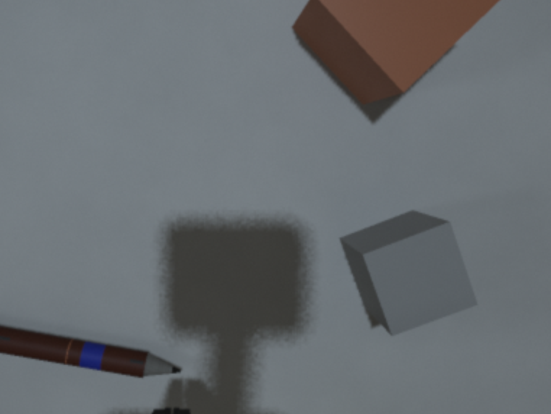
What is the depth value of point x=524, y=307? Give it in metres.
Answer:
approx. 0.208 metres
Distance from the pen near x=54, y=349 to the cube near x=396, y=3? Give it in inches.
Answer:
approx. 6.6 inches
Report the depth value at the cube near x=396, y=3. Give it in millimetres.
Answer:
approx. 148 millimetres
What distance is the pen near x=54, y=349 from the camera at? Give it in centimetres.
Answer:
approx. 17.6 centimetres
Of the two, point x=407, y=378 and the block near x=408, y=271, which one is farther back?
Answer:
point x=407, y=378
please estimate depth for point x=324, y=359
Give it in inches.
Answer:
approx. 7.9 inches
